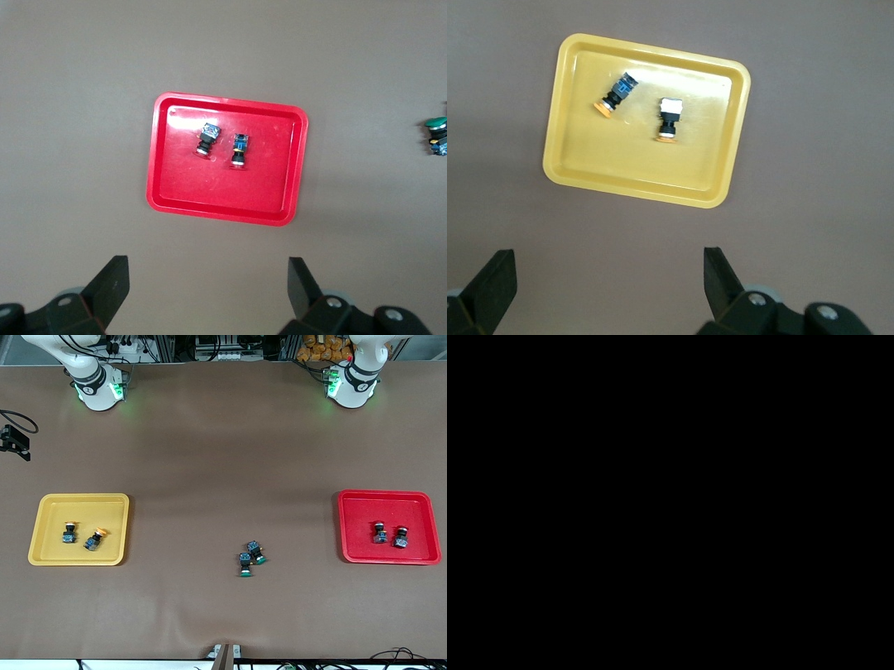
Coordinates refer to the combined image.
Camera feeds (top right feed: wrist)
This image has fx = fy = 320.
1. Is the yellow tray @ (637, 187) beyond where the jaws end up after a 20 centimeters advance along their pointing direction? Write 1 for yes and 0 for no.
1
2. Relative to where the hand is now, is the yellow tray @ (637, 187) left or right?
Looks like right.
